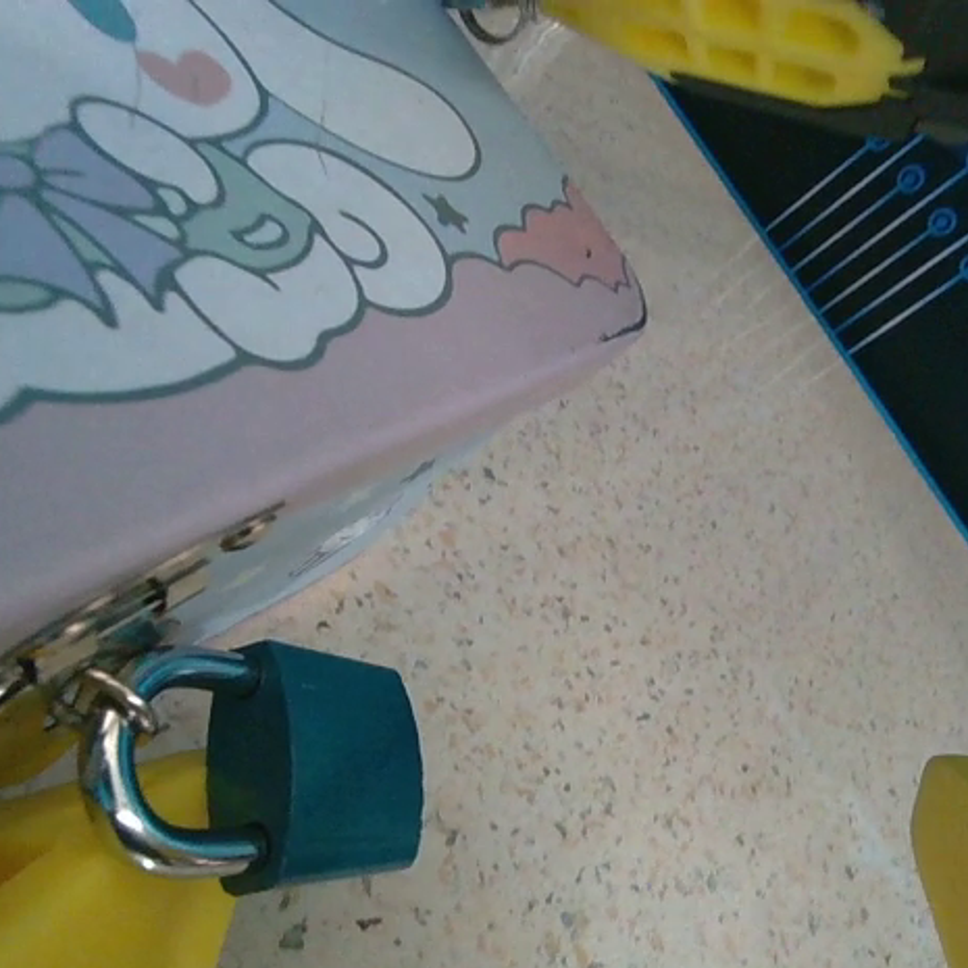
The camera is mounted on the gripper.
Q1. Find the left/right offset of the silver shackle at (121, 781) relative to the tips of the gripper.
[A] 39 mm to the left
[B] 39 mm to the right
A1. A

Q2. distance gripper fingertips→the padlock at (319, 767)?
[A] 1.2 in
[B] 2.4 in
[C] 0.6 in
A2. A

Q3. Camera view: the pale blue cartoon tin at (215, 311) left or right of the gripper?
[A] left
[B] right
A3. A

